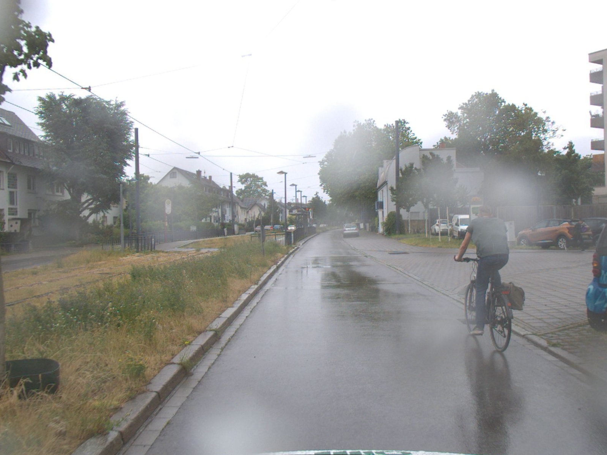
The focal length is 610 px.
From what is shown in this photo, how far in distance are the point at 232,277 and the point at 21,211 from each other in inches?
1620

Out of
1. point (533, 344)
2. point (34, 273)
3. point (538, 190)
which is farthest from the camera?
point (538, 190)

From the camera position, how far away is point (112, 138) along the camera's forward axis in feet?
176

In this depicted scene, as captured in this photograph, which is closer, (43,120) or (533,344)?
(533,344)

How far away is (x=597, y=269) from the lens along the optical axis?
8.05m

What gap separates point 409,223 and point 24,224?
111ft

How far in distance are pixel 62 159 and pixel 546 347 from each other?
49875 millimetres

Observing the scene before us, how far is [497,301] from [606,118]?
265 feet

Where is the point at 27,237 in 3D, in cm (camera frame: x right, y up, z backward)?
(-2138, -77, -4864)

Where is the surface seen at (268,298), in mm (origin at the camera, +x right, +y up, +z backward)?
(-740, -1412, -12862)

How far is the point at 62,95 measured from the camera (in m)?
53.2

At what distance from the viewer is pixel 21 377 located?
546 centimetres

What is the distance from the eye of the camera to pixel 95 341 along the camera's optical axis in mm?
6913

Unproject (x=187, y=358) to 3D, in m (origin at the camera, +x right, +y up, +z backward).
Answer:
(-1.17, -1.27, -6.30)

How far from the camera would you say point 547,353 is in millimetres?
6759

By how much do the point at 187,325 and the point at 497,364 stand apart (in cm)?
402

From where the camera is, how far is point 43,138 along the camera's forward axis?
165ft

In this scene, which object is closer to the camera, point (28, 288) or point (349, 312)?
point (349, 312)

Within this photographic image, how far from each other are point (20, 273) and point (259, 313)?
1450cm

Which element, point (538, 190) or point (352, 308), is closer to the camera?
point (352, 308)

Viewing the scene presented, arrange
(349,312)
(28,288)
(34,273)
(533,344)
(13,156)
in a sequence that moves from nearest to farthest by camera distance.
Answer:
1. (533,344)
2. (349,312)
3. (28,288)
4. (34,273)
5. (13,156)

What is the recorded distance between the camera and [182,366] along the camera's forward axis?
246 inches

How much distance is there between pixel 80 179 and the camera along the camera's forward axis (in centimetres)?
5097
